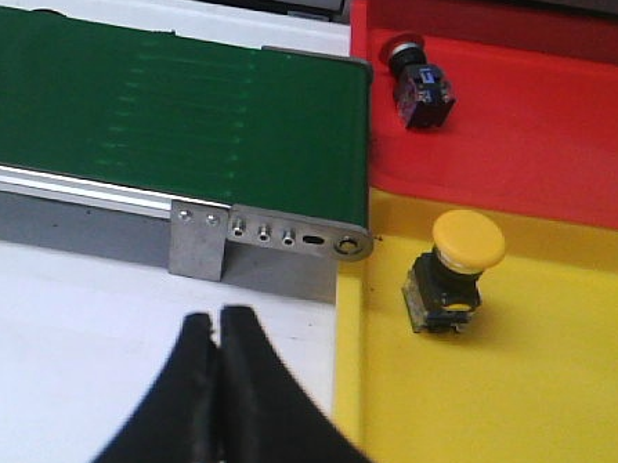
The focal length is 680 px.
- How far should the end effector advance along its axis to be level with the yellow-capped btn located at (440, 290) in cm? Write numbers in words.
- Twenty-four centimetres
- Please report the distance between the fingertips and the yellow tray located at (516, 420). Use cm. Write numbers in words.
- Thirty-two centimetres
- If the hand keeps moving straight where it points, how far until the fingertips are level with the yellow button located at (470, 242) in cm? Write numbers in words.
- Twenty-three centimetres
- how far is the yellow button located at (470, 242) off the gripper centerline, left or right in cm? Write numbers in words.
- Thirteen centimetres right
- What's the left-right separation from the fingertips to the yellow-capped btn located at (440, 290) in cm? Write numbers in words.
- Twelve centimetres right
